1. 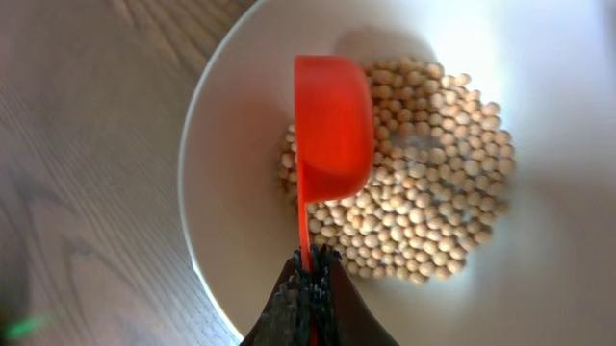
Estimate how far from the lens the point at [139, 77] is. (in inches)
11.2 inches
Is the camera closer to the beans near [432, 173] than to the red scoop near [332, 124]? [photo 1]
no
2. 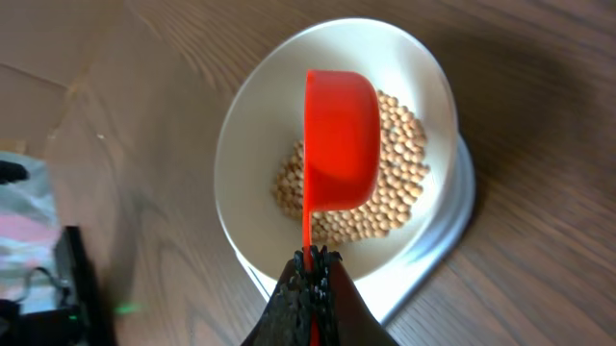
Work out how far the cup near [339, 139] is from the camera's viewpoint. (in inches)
4.5 inches
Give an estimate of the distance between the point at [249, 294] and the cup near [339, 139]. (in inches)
10.2 inches
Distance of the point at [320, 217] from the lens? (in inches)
9.5 inches
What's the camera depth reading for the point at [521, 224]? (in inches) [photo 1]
5.4 inches
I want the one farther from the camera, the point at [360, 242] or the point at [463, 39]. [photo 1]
the point at [360, 242]
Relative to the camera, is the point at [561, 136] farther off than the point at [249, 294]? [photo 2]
no
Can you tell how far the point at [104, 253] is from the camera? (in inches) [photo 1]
11.4 inches
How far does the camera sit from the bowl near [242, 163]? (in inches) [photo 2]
9.6 inches
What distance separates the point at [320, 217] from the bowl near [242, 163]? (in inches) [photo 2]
2.9 inches
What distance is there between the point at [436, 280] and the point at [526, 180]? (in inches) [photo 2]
3.7 inches
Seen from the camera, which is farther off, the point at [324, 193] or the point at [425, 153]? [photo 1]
the point at [425, 153]
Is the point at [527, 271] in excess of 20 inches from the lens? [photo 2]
no
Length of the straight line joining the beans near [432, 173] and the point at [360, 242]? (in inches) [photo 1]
2.0 inches
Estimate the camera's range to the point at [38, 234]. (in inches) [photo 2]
36.7 inches
